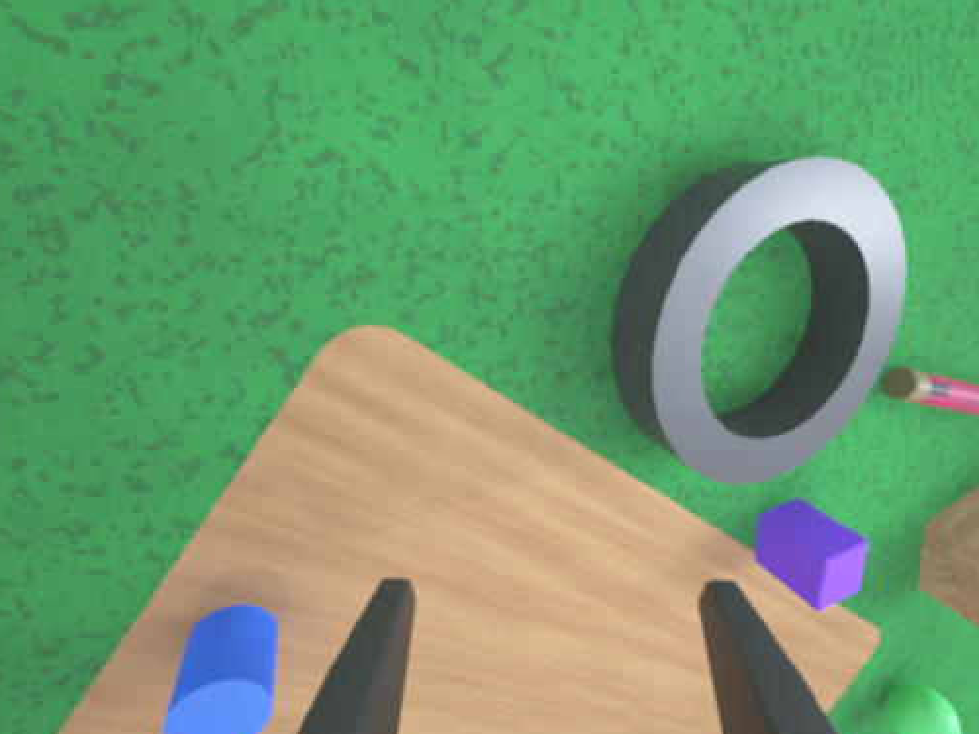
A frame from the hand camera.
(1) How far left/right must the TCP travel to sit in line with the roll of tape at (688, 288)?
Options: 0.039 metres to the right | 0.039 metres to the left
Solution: 0.039 metres to the right
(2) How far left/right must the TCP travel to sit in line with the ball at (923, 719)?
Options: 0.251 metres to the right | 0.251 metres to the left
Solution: 0.251 metres to the right
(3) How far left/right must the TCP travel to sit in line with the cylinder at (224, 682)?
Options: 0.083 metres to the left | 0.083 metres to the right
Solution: 0.083 metres to the left
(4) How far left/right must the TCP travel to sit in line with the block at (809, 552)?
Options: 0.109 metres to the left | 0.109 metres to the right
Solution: 0.109 metres to the right
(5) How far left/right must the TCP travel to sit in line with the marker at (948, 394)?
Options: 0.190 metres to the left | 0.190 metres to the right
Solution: 0.190 metres to the right
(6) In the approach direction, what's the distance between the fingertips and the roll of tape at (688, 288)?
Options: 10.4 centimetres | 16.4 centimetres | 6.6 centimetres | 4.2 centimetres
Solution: 6.6 centimetres
